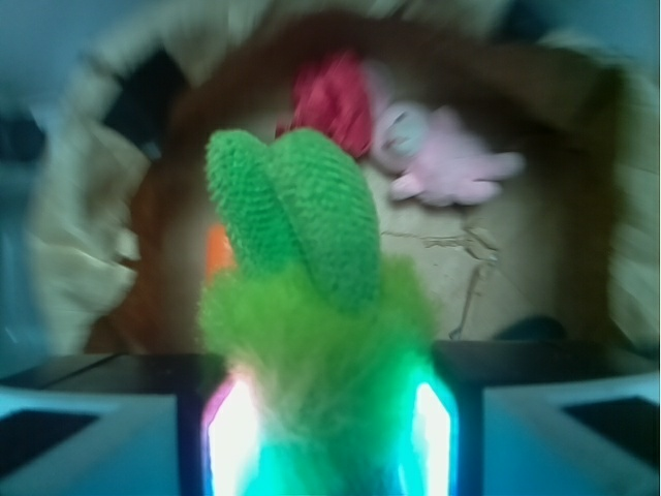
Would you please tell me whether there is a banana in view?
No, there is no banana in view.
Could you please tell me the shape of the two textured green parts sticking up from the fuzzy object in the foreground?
Elongated with rounded ends
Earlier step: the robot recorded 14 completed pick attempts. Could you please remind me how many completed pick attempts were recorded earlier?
The robot recorded 14 completed pick attempts.
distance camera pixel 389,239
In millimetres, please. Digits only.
211
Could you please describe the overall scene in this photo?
The camera looks down into a container with a crumpled, paper-like rim, where a few soft-looking items rest on a light brown bottom. A fuzzy green object is in the foreground near the gripper, with a pink plush toy and a red item farther back. The image is somewhat blurry, and bright white and teal light shows near the bottom edge.
